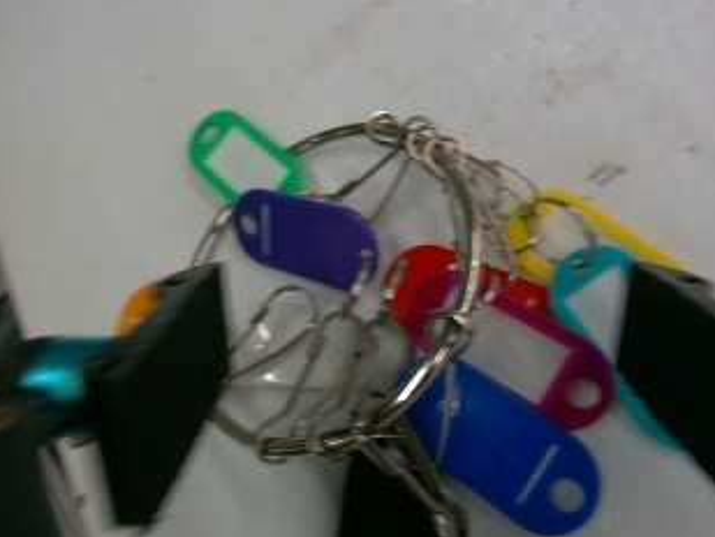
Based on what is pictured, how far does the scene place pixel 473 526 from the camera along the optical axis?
0.108 m

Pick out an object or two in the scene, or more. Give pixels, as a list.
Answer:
- ring (459, 306)

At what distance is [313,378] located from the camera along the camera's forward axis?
130 millimetres

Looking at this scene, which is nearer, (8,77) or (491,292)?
(491,292)

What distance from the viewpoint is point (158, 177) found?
6.70 inches

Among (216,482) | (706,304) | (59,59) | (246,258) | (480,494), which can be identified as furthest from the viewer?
(59,59)

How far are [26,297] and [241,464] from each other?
0.322 feet

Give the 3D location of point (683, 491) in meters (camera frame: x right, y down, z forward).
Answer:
(0.066, 0.045, 0.100)

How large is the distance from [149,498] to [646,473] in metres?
0.096

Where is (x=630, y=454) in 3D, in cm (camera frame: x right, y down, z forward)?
(5.8, 4.0, 10.4)

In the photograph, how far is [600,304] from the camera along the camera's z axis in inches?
4.36

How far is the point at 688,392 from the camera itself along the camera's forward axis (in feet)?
0.239

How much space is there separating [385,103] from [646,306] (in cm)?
10.0

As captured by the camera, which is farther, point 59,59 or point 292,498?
point 59,59

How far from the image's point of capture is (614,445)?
106mm

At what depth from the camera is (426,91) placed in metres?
0.152

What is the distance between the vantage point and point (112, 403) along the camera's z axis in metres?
0.060

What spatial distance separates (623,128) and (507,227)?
4.3 centimetres
